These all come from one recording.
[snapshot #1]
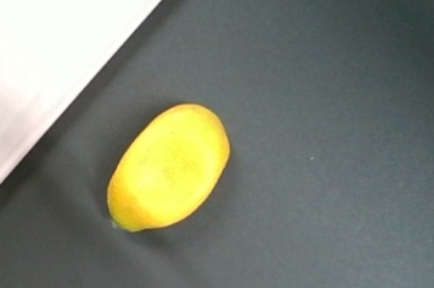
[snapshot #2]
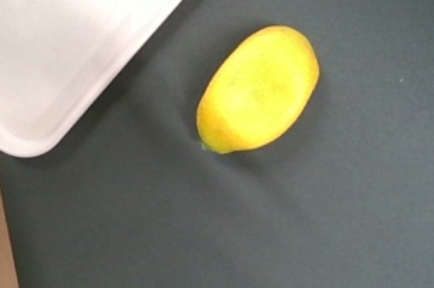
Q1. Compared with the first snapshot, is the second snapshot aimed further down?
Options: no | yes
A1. yes

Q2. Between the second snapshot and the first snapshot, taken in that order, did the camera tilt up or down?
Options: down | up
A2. up

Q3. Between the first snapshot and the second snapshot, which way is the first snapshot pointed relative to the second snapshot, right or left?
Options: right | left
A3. right

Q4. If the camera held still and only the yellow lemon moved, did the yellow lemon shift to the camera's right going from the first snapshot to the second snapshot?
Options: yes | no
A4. yes

